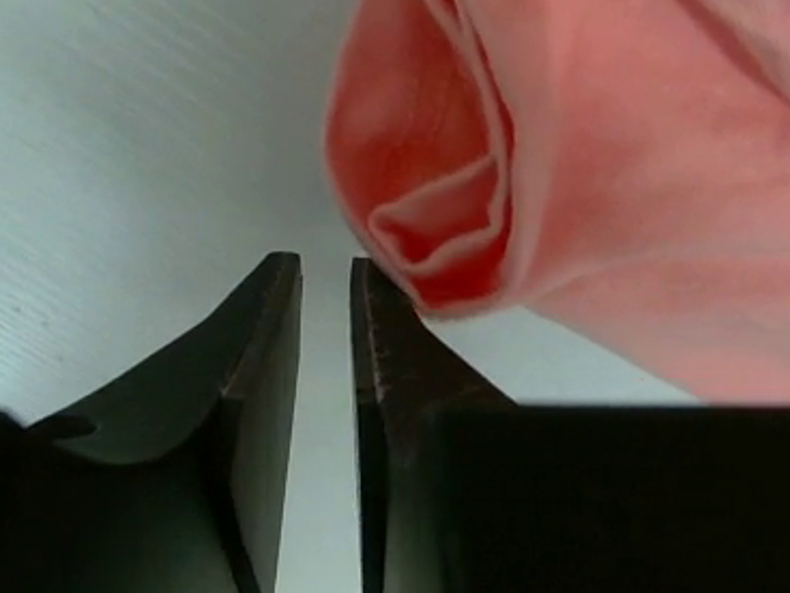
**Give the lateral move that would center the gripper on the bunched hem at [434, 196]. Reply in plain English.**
Best guess: 19 millimetres to the right.

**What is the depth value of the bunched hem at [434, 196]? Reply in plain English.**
The depth is 143 millimetres.

